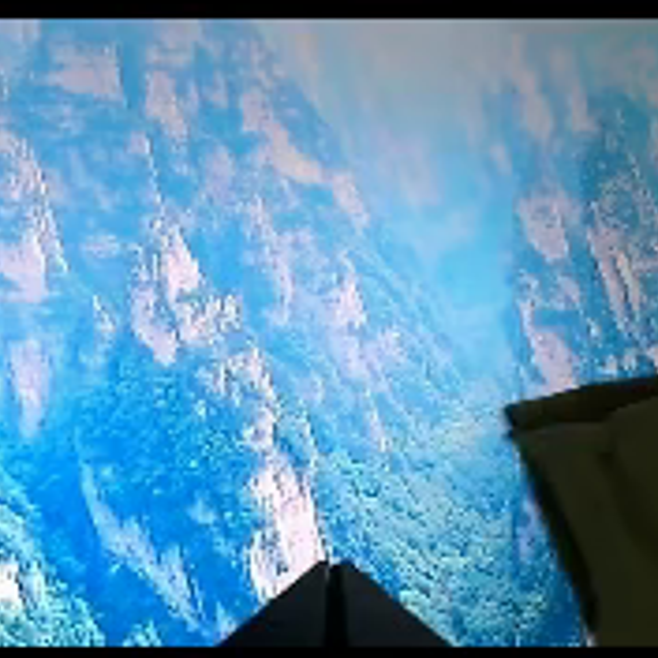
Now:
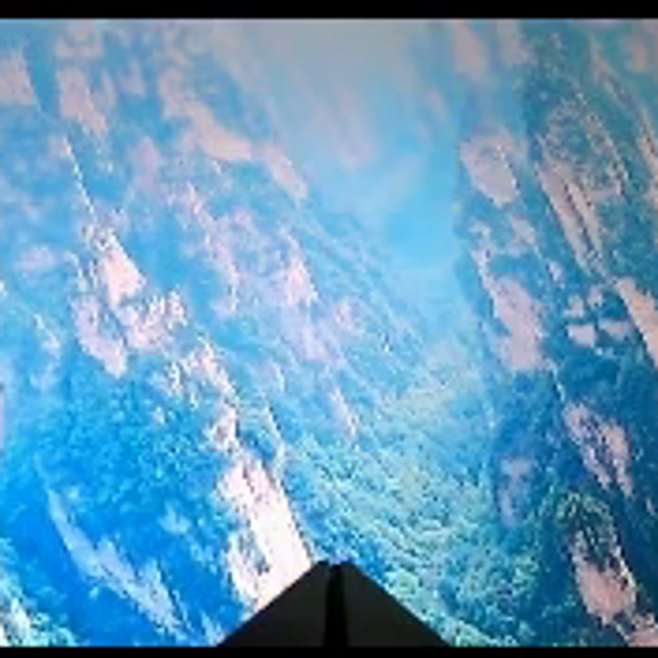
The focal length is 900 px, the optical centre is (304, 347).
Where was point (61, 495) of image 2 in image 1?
[94, 471]
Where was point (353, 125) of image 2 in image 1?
[418, 165]
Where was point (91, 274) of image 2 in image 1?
[153, 266]
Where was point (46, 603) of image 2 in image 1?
[65, 572]
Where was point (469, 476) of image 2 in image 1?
[491, 511]
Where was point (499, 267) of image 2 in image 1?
[541, 318]
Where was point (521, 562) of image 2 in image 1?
[531, 599]
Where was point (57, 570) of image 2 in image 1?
[81, 542]
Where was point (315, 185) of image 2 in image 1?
[378, 216]
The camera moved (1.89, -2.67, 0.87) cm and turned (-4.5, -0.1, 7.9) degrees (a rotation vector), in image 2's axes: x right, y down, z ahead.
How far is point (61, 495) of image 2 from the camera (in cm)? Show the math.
Same point in image 1: (94, 471)
Lens distortion: small
With the camera's turn undone = (94, 471) rotated by (4.5, 0.1, -7.9) degrees = (112, 427)
Shift in y = 427 - 495 = -68 px
Pixels from centre = 427 - 347 = 80 px
Depth = (focal length * move down - pixels from centre * move ahead) / shift = (900 * (-2.67) - 80 * 0.87) / (-68) = (-2403 - 69.6) / (-68) = -2472.6 / (-68) = 36.4 cm
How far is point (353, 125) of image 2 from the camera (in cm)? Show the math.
Same point in image 1: (418, 165)
Lens distortion: small
With the camera's turn undone = (418, 165) rotated by (4.5, 0.1, -7.9) degrees = (390, 76)
Shift in y = 76 - 125 = -49 px
Pixels from centre = 76 - 347 = -271 px
Depth = (focal length * move down - pixels from centre * move ahead) / shift = (900 * (-2.67) - (-271) * 0.87) / (-49) = (-2403 - (-235.77)) / (-49) = -2167.23 / (-49) = 44.2 cm
